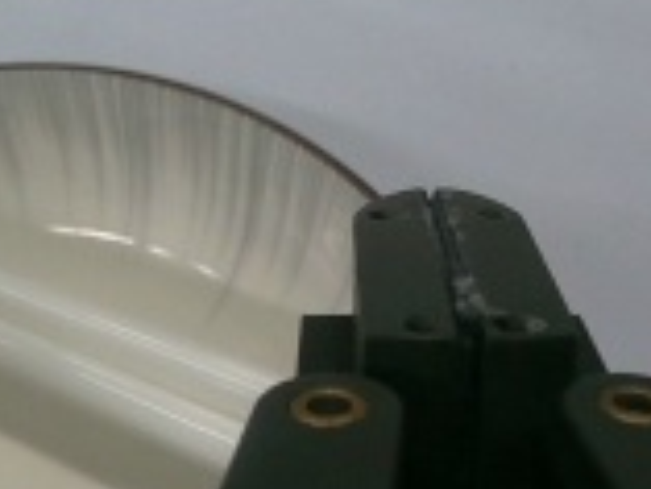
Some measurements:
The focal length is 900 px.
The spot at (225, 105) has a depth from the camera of 0.138 m.
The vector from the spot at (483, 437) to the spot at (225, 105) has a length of 0.074 m.
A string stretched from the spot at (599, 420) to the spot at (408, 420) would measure 0.018 m.
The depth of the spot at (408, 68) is 0.176 m.
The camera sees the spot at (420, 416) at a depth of 0.083 m.
